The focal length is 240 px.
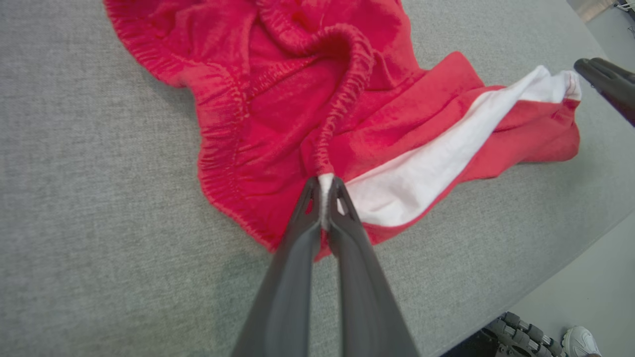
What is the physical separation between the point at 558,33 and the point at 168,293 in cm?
50.9

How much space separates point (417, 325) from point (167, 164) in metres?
0.16

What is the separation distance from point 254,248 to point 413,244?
94 millimetres

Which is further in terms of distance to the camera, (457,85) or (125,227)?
(457,85)

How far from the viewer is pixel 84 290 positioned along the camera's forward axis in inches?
3.50

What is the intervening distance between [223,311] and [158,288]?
0.03 metres

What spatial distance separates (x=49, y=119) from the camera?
0.10 meters

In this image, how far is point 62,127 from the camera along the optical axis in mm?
100

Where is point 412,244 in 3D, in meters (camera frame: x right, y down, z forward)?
(0.057, 0.046, 0.144)

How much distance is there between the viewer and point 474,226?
6.47 inches

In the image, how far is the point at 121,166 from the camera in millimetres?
103

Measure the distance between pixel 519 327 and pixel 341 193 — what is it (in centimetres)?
47.5

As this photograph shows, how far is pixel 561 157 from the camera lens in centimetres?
20.0

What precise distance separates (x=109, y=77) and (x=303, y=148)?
0.326ft

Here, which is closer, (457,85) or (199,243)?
(199,243)

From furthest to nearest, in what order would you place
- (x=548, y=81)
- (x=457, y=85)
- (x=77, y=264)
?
(x=548, y=81), (x=457, y=85), (x=77, y=264)

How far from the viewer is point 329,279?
0.404 ft

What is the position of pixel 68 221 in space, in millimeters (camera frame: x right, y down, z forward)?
(-101, 22, 92)

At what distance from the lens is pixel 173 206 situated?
0.11 m

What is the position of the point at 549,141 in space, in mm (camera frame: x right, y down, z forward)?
(183, -21, 184)

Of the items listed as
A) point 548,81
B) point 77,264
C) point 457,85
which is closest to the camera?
point 77,264

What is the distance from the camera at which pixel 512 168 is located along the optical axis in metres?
0.19

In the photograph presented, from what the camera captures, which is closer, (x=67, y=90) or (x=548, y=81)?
(x=67, y=90)
